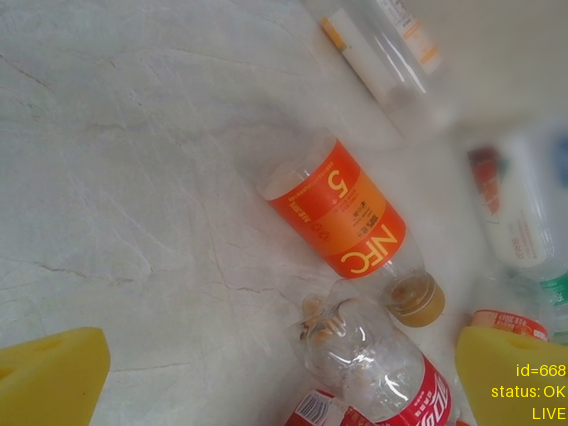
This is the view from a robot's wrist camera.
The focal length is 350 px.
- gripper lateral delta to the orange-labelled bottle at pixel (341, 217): Right: 0.036 m.
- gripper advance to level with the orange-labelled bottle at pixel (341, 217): 0.111 m.
